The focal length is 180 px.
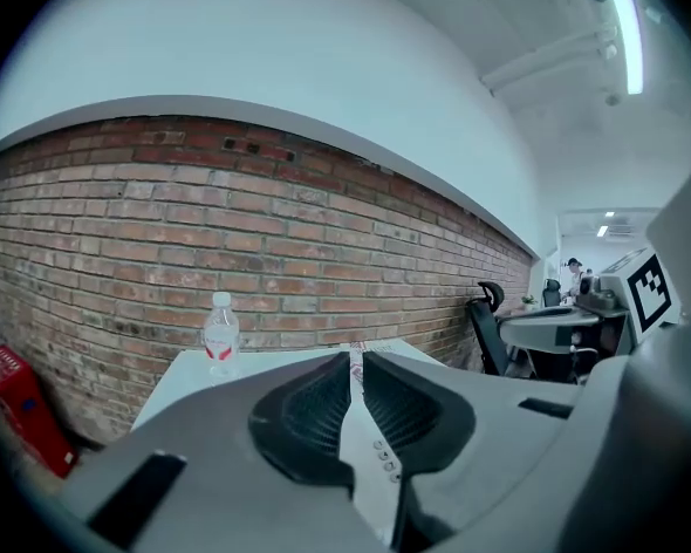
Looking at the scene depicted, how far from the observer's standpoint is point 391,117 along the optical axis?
1.498 feet

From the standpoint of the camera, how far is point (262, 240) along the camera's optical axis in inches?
19.32

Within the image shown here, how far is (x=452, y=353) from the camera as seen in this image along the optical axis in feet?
3.180

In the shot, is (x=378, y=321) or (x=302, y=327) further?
(x=378, y=321)

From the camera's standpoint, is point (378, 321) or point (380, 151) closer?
point (380, 151)

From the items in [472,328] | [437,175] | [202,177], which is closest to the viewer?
[202,177]

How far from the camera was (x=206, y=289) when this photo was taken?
1.443 feet

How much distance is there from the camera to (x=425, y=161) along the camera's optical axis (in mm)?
538

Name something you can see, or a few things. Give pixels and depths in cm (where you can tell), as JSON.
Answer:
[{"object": "red brick wall", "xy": [210, 226], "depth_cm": 42.4}, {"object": "white table", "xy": [183, 382]}, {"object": "clear plastic water bottle", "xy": [219, 334]}]

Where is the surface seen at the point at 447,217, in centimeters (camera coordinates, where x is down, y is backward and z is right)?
(-30.7, -81.3, 53.5)

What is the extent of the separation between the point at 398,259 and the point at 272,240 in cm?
48.2

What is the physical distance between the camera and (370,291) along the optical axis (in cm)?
66.2

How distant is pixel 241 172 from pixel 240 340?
1.657ft

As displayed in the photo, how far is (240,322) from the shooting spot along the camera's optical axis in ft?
1.601

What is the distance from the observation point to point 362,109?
412 mm

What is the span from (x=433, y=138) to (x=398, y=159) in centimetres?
23.4

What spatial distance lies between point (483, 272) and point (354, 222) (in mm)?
1037

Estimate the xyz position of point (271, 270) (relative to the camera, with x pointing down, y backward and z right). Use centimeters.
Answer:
(-1.8, -51.0, -22.3)
